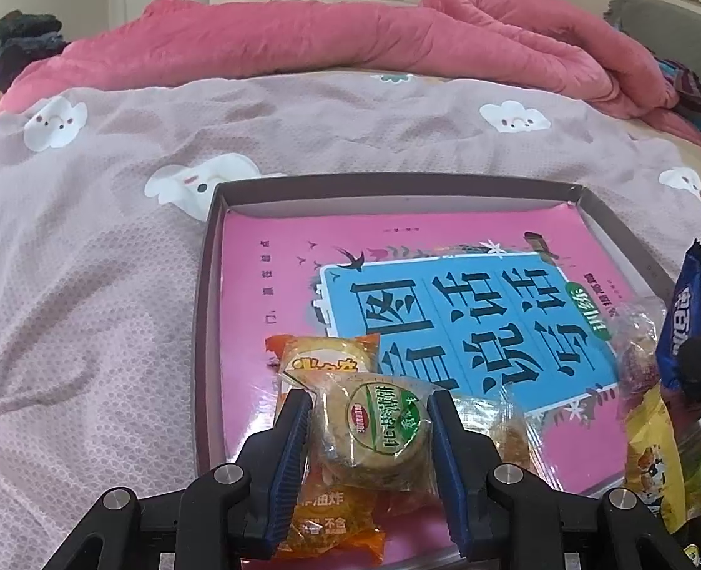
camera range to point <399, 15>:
0.571 m
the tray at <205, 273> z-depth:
0.180 m
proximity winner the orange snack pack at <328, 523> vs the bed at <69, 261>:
the orange snack pack
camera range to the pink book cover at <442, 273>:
0.231 m
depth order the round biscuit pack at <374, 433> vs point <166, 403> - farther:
point <166, 403>
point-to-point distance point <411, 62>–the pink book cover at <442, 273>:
0.549 m
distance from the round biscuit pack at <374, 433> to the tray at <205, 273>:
0.120 m
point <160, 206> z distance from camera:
0.227 m
